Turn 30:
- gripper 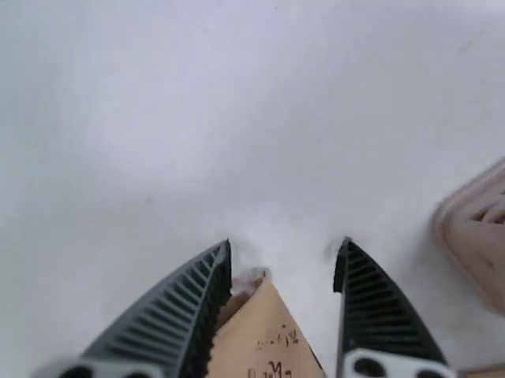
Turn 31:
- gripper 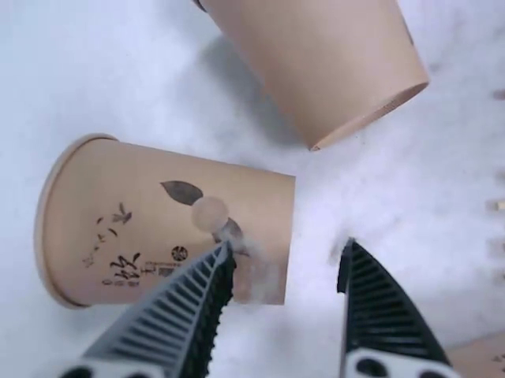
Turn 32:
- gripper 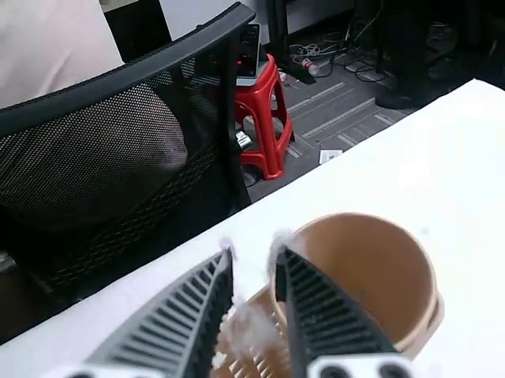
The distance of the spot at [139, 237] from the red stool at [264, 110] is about 0.706 m.
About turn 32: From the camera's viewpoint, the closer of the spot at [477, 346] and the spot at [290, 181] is the spot at [477, 346].
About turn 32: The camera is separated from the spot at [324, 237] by 0.211 m.
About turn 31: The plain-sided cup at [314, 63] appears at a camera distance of 0.118 m.
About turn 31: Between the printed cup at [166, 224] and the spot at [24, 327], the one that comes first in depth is the printed cup at [166, 224].
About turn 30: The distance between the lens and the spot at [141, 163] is 0.202 m.
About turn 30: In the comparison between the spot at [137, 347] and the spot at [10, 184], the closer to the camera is the spot at [137, 347].
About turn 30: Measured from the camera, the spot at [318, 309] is 0.191 m away.
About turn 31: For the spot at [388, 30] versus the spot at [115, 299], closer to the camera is the spot at [388, 30].
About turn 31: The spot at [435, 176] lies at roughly 0.156 m from the camera.
